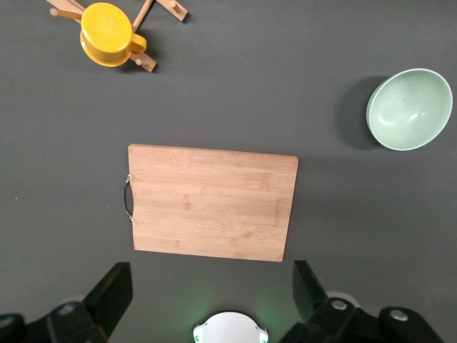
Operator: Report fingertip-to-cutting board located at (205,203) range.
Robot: ~40.7 cm
